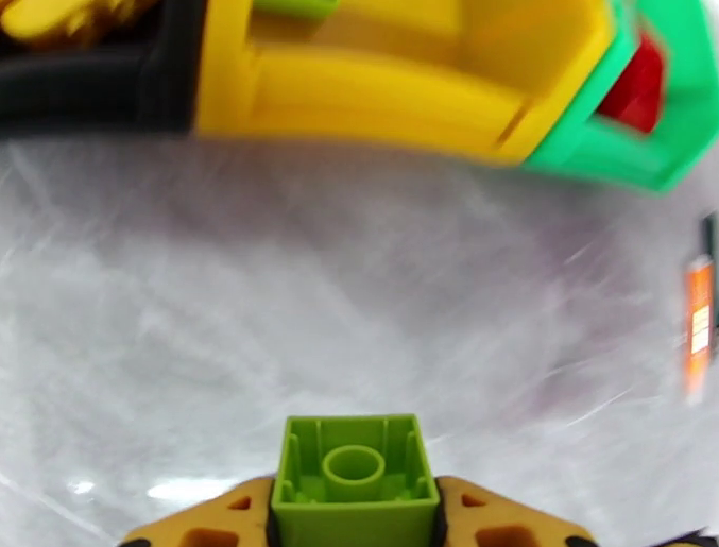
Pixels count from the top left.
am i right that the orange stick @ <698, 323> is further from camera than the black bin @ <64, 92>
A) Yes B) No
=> A) Yes
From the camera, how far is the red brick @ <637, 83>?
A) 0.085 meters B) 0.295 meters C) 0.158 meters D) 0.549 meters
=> C) 0.158 meters
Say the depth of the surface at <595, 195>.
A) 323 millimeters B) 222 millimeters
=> B) 222 millimeters
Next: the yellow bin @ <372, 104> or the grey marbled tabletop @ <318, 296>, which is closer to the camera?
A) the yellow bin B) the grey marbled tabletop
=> A) the yellow bin
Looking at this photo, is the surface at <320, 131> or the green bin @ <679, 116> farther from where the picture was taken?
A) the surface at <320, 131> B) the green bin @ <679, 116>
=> B) the green bin @ <679, 116>
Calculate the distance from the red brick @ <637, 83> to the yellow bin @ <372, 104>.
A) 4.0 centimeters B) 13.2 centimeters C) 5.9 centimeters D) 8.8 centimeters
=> B) 13.2 centimeters
